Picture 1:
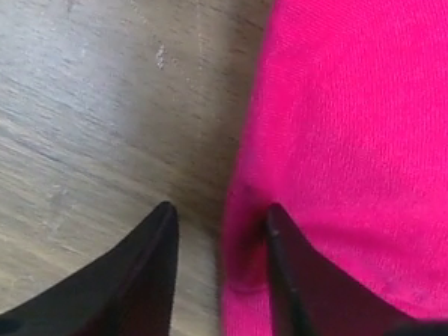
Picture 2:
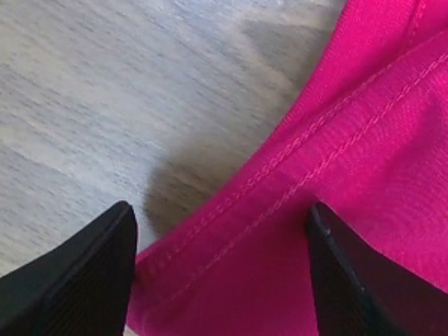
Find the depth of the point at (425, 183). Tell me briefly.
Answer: Looks like 0.143m.
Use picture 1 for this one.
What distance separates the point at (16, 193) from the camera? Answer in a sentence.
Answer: I'd estimate 0.151m.
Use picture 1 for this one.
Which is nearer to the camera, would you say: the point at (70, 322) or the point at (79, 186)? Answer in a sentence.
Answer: The nearer one is the point at (70, 322).
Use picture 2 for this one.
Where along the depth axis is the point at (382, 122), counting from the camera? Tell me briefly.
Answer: Depth: 0.140m.
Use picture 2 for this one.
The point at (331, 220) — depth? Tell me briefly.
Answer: Roughly 0.129m from the viewpoint.
